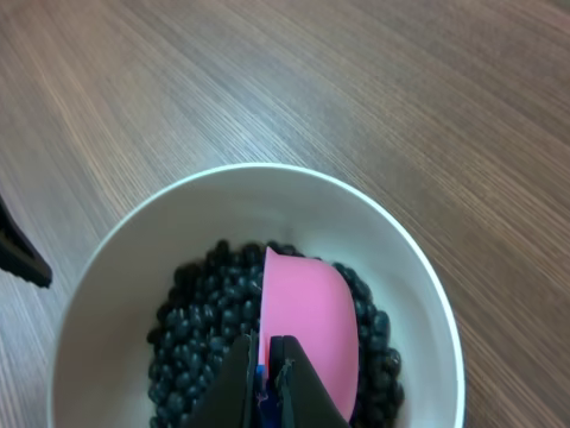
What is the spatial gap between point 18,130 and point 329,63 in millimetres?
310

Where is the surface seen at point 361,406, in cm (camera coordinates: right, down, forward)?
(3.5, 8.9, 18.0)

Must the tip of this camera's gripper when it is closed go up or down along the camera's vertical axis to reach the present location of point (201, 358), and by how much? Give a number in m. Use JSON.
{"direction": "down", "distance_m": 0.039}

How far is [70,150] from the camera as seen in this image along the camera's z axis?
0.346 meters

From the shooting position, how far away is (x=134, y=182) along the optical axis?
31.9 cm

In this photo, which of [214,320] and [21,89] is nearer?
[214,320]

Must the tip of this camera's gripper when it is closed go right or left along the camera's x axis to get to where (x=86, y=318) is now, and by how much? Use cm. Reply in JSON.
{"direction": "left", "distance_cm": 9.0}

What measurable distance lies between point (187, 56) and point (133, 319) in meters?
0.263

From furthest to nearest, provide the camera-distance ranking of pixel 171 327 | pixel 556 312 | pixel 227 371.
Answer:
1. pixel 556 312
2. pixel 171 327
3. pixel 227 371

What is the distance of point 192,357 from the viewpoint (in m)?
0.194

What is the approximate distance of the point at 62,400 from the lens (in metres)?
0.160

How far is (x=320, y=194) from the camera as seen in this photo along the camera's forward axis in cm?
18.2

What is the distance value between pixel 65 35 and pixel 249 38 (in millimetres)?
221

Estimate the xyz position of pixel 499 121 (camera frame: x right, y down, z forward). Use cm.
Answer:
(15.2, -6.6, 27.9)

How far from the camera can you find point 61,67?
1.295ft

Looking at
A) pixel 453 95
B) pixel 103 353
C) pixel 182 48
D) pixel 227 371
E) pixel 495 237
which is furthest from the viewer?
pixel 182 48

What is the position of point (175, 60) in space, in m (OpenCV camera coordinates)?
(-0.106, -0.149, 0.366)

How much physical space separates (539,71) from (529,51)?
0.80 inches

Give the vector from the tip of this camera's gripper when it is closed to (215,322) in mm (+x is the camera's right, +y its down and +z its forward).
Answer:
(-32, 23, 108)

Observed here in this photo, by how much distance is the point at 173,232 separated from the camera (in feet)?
0.671

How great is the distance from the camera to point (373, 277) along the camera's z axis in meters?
0.197

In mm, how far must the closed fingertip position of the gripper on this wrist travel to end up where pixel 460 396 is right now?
77

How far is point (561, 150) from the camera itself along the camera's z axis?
26.4 centimetres

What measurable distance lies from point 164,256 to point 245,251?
45mm

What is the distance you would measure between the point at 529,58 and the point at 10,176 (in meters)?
0.453

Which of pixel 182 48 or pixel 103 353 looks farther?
pixel 182 48
